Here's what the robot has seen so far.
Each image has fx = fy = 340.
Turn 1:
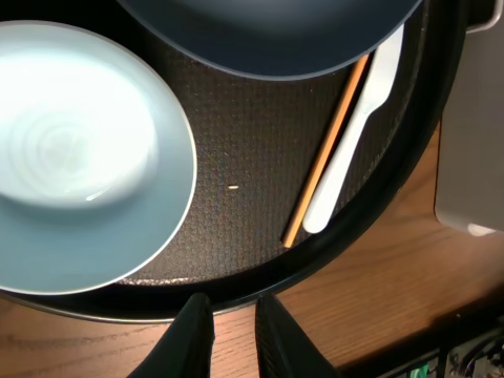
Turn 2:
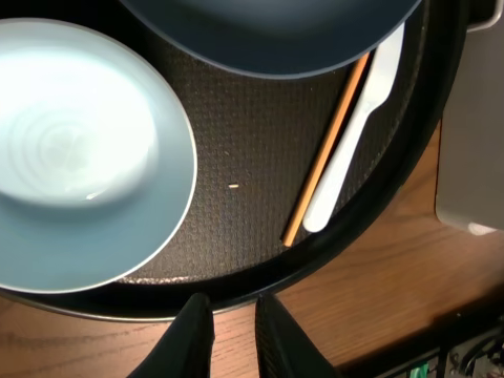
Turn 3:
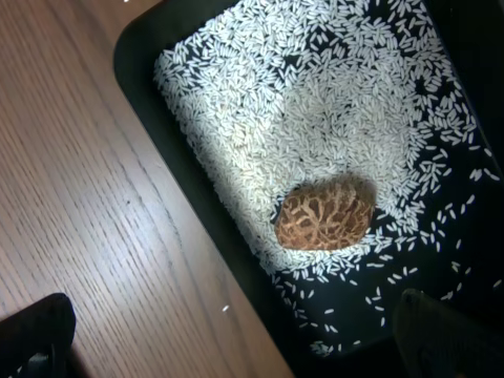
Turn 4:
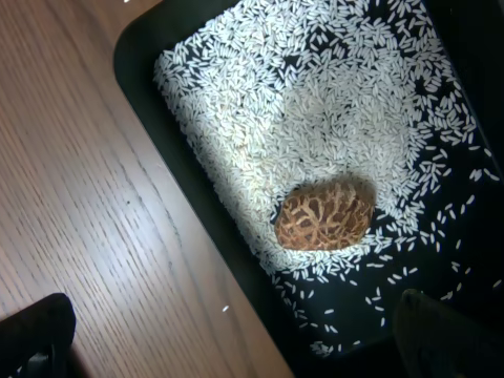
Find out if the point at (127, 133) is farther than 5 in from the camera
Yes

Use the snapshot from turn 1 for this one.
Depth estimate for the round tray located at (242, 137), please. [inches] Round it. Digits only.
9

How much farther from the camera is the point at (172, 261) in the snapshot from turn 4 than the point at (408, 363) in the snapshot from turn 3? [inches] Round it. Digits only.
6

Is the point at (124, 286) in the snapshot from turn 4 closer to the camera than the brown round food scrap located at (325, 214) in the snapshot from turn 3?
No

